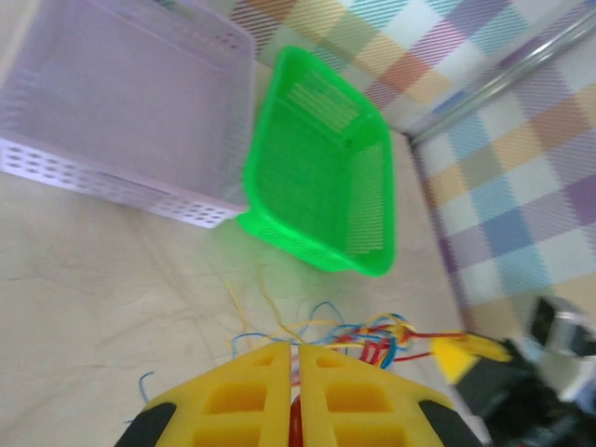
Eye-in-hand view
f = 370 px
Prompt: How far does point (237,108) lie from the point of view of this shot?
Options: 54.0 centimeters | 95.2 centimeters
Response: 54.0 centimeters

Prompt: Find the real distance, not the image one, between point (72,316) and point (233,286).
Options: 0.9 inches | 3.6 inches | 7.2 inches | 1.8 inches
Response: 7.2 inches

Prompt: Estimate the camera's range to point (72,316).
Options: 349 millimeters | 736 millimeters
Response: 349 millimeters

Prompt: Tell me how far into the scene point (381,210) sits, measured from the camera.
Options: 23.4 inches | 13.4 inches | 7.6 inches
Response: 23.4 inches

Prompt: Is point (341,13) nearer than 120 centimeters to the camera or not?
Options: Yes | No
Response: Yes

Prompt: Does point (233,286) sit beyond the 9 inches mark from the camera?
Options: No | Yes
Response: Yes

